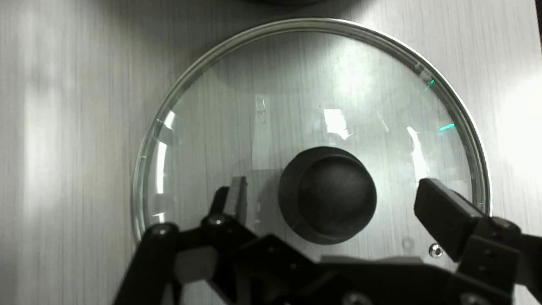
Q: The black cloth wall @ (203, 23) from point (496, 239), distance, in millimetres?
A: Not in this picture.
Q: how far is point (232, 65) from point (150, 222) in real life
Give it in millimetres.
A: 129 mm.
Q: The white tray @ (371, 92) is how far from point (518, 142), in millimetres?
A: Not in frame.
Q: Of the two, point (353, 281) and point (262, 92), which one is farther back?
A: Point (262, 92).
